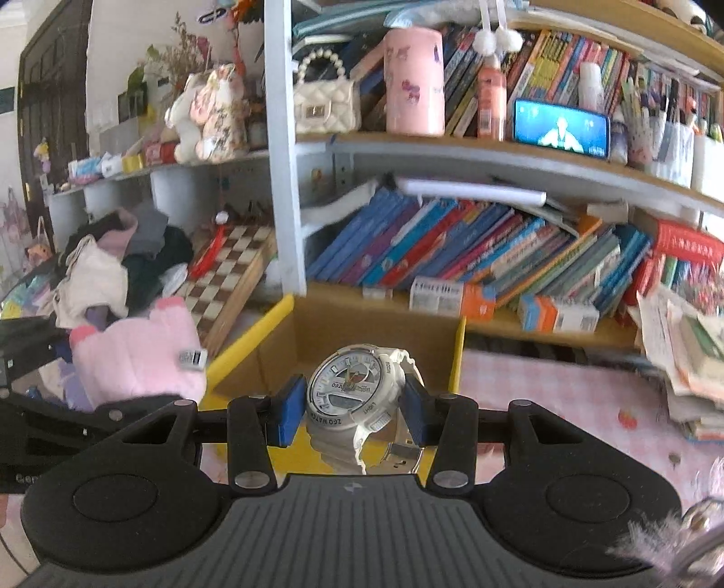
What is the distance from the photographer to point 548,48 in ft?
1.15

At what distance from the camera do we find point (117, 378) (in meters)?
0.14

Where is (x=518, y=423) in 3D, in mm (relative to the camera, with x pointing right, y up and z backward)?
(41, -30, -72)

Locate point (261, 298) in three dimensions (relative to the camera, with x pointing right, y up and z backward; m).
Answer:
(-0.193, 0.006, -0.708)

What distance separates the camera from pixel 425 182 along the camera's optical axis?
409 millimetres

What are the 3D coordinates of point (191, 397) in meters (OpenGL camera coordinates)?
(-0.088, -0.053, -0.165)

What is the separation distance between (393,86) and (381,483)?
0.48 meters

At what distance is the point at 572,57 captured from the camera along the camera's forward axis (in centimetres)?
33.8

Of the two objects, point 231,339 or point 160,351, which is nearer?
point 160,351

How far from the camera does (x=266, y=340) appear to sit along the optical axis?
41.1 centimetres

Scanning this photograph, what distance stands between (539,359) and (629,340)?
19.1cm

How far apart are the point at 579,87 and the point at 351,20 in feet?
1.19

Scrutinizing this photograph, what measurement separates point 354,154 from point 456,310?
0.44 m

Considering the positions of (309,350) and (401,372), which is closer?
(401,372)

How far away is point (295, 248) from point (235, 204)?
0.46 meters

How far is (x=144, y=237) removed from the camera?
1.882 feet

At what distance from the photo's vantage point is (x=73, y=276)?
437mm

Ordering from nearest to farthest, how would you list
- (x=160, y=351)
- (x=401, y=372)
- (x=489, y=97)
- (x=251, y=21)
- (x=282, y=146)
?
1. (x=401, y=372)
2. (x=160, y=351)
3. (x=489, y=97)
4. (x=282, y=146)
5. (x=251, y=21)

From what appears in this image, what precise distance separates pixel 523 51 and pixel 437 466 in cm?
58.7

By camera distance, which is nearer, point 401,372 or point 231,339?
point 401,372

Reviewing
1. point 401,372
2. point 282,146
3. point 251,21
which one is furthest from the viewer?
point 251,21

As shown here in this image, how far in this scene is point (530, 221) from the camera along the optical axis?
48.7 centimetres

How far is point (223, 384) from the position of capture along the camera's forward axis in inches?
13.14
